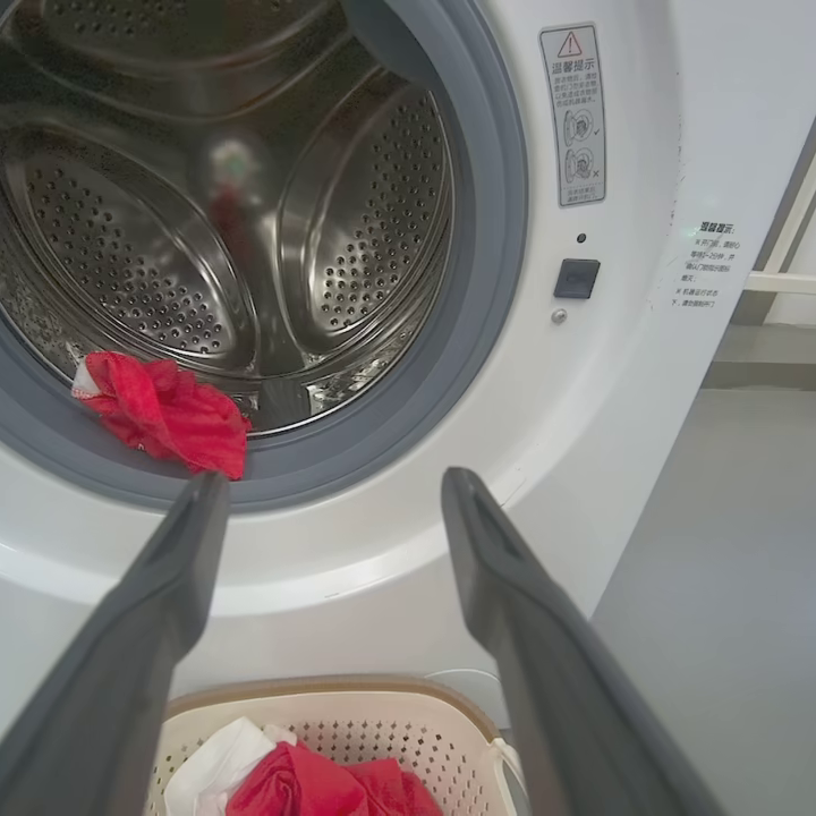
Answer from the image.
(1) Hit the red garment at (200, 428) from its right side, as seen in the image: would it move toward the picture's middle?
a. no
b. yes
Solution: a
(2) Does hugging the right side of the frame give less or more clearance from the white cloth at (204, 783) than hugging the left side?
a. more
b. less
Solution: a
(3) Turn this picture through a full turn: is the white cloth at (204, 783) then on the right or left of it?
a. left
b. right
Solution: a
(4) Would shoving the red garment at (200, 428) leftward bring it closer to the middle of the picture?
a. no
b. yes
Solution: a
